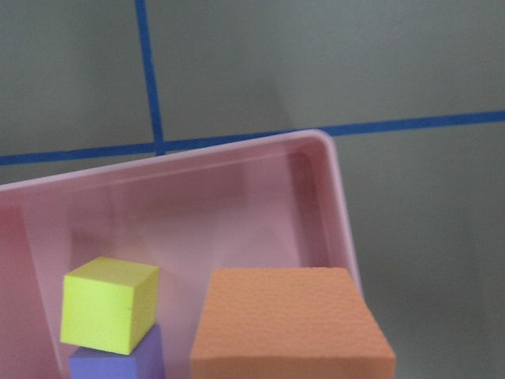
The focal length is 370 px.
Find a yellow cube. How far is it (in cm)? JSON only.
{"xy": [109, 294], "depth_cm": 29.4}
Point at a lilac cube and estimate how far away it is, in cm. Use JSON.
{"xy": [90, 363], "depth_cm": 29.7}
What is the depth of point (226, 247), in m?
0.352
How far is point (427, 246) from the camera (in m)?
0.344
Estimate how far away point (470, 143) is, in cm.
33.4
